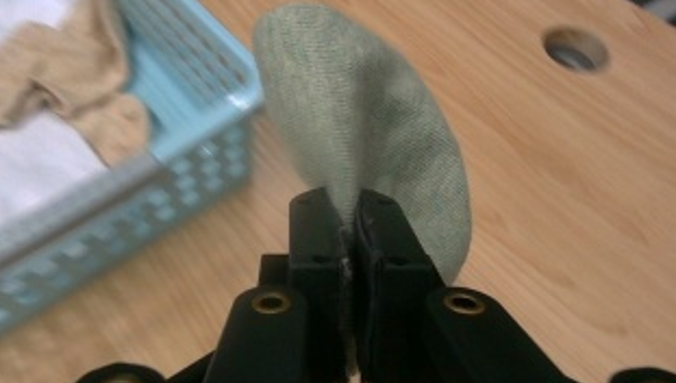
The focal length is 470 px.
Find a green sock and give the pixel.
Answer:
(377, 144)

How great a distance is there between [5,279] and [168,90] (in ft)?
0.529

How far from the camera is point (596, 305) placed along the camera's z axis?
0.876 ft

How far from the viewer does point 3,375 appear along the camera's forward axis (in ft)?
0.678

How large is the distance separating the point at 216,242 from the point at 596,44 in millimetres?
325

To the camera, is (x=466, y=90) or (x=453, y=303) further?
(x=466, y=90)

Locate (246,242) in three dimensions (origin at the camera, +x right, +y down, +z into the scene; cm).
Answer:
(-5.1, 2.9, 26.0)

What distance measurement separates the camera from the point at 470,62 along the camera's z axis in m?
0.358

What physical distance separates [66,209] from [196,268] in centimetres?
9.1

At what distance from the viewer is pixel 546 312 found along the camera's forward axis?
0.261 metres

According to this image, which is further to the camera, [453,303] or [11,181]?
[11,181]

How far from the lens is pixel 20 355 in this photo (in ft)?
0.696

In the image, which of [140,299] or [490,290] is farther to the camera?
[490,290]

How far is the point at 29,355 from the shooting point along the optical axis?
0.698ft

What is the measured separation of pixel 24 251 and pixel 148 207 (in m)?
0.066

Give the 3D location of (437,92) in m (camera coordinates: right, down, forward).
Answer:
(0.068, -0.068, 0.338)

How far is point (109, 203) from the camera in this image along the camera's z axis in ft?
0.588

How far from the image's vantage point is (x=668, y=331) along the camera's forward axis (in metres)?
0.264
